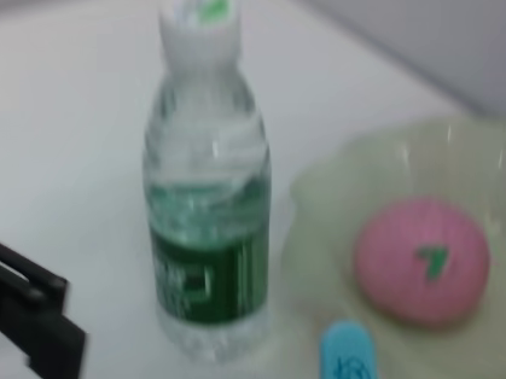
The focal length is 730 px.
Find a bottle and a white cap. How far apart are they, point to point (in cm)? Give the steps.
Bottle: at (207, 158), depth ≈ 30.6 cm
White cap: at (199, 23), depth ≈ 27.7 cm
Difference across the image ≈ 4.7 cm
Depth difference = 30.6 - 27.7 = 2.9 cm
Distance = √(difference across the image² + depth difference²) = √(4.7² + 2.9²) = 5.5 cm
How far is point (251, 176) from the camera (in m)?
0.317
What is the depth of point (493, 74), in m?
0.512
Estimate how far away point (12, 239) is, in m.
0.466
